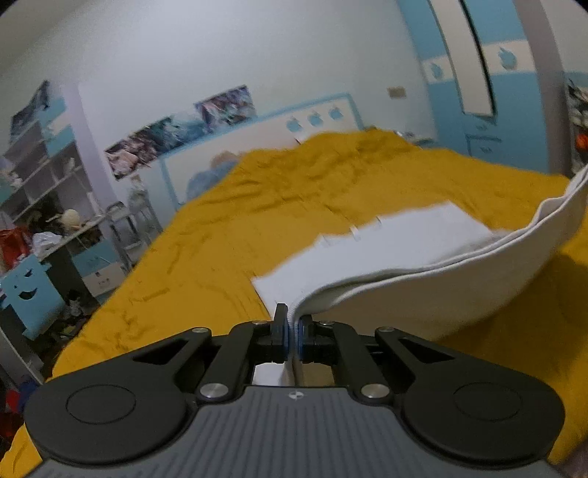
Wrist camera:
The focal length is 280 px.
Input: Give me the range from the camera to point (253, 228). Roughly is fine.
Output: It's about 1.0 m away.
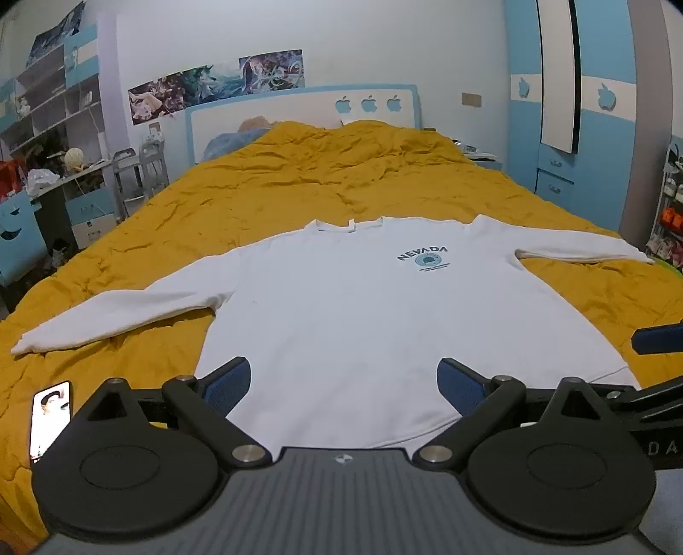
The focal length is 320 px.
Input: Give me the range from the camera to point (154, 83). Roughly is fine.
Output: It's about 1.7 m away.
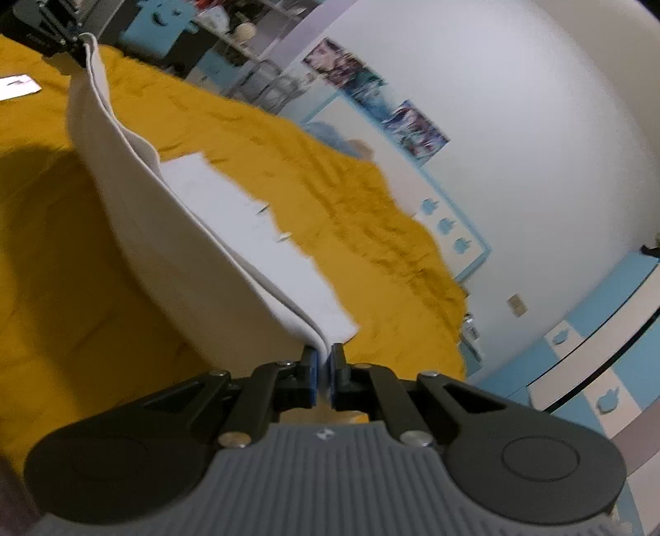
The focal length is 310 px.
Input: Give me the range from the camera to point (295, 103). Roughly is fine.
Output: It's about 2.2 m away.
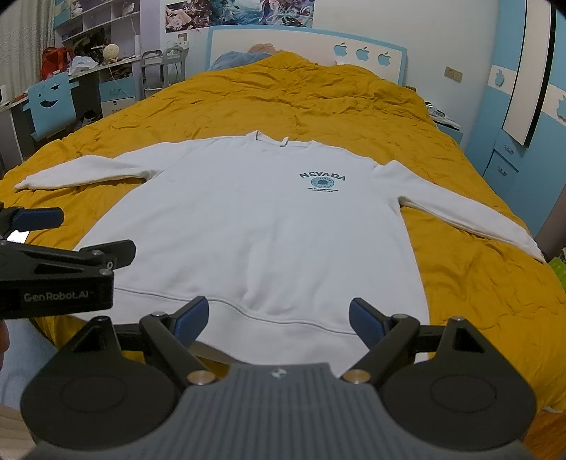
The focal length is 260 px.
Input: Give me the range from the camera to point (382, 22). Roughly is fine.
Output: It's about 1.4 m away.
